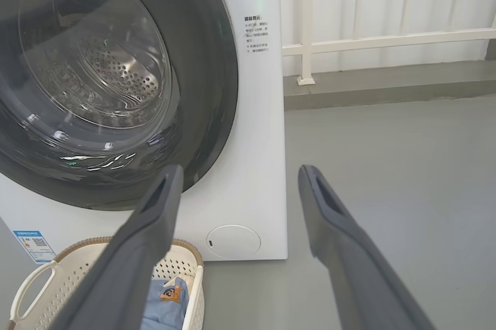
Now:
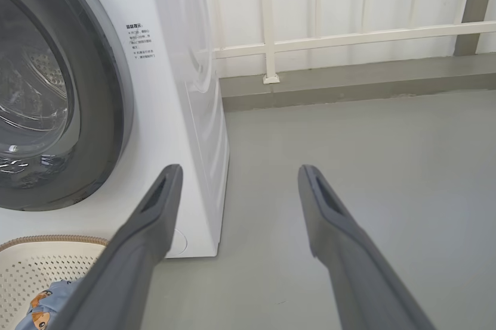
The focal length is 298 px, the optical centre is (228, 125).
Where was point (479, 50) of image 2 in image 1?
out of view
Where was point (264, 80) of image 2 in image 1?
[299, 81]
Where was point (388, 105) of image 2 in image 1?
[427, 108]
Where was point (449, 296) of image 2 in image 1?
out of view
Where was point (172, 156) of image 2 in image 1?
[266, 155]
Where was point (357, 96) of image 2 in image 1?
[394, 98]
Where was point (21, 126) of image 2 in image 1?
[100, 122]
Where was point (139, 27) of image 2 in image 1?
[257, 20]
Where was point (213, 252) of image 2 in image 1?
[285, 255]
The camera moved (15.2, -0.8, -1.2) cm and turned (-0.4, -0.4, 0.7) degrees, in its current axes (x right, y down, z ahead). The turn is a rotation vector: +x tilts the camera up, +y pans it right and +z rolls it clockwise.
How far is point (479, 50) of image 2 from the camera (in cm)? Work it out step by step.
Match in image 1: out of view, so can't triangulate
Depth by eye: about 120.3 cm
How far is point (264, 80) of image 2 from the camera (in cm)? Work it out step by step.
Match in image 1: (299, 81)
Lens distortion: small
With the camera's turn undone = (299, 81) rotated by (0.4, 0.4, -0.7) degrees = (301, 78)
Shift in x = 301 - 264 = 37 px
Pixels from centre = 301 - 228 = 73 px
Depth = (focal length * move right - pixels from centre * move ahead) / shift = (298 * 15.2 - 73 * (-1.2)) / 37 = (4529.6 - (-87.6)) / 37 = 4617.2 / 37 = 124.8 cm
